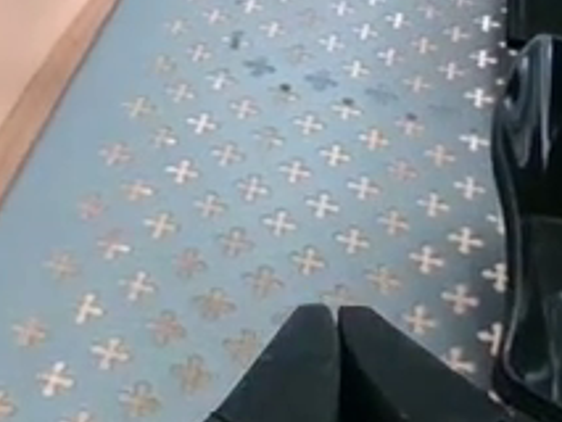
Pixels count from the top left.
the point at (x=104, y=209) camera range (metres): 0.182
camera depth of the point at (x=75, y=196) (metres): 0.183
the point at (x=1, y=301) distance from viewpoint (metres): 0.165
range to the point at (x=402, y=54) (metres): 0.226
the point at (x=441, y=309) range from camera (metres): 0.175
Distance (the point at (x=75, y=196), the point at (x=441, y=309)) (metres): 0.081
the point at (x=558, y=56) camera distance (metres): 0.172
